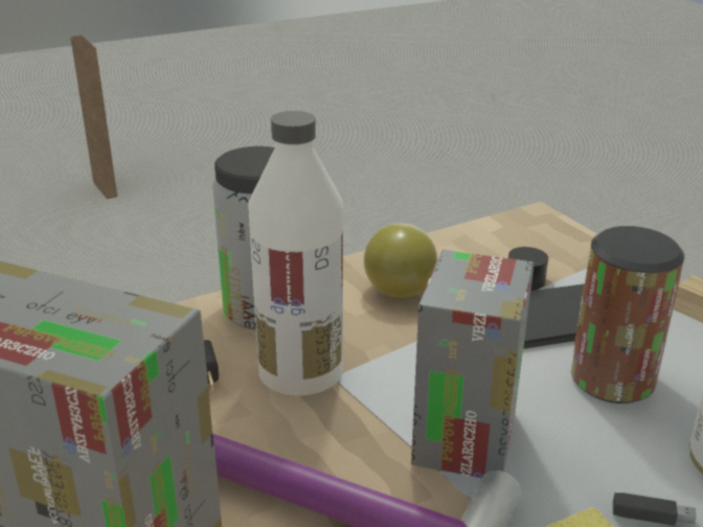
distance the box seen at column 469, row 362 to the ball seen at column 400, row 260: 8.5 inches
the bottle seen at column 297, row 264 depth (from camera): 23.6 inches
lens-to-box seen at column 469, row 362 distance: 21.1 inches
the ball seen at column 400, row 260 compared to pixel column 294, row 482, nearer: pixel column 294, row 482
depth of pixel column 128, row 435: 13.9 inches
lens-to-pixel column 95, row 231 distance: 109.7 inches
lens-to-pixel column 265, row 328 distance: 25.1 inches
